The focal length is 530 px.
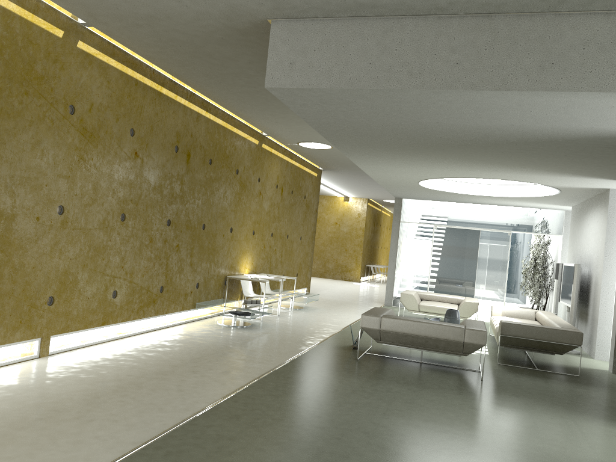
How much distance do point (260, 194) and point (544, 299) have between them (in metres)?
8.52

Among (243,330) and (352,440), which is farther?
(243,330)

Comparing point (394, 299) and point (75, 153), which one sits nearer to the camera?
point (75, 153)

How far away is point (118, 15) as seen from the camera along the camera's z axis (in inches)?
196

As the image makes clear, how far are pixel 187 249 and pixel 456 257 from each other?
290 inches

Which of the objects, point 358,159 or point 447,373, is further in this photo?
point 358,159

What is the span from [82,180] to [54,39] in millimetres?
1379

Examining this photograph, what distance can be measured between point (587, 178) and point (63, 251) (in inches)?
276

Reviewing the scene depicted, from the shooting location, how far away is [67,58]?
517cm

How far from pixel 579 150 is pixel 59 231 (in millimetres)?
5572

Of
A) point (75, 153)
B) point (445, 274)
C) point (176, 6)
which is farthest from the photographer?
point (445, 274)

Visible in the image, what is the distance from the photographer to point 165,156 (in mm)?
6945

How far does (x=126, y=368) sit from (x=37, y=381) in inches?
33.3

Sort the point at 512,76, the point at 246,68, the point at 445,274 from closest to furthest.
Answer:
the point at 512,76 < the point at 246,68 < the point at 445,274

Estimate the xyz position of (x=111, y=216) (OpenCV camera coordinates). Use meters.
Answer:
(-2.22, -0.16, 6.02)

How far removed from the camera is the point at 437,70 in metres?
4.28

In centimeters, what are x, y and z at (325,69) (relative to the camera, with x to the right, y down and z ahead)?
(15, -138, 455)

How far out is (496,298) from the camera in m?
12.5

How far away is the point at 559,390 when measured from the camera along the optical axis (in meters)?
6.05

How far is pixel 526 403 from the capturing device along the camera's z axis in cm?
530

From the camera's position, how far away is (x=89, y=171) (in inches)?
221

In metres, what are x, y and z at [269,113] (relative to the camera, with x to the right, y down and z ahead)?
(-0.60, -1.82, 8.26)

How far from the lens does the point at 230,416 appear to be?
4.07 m
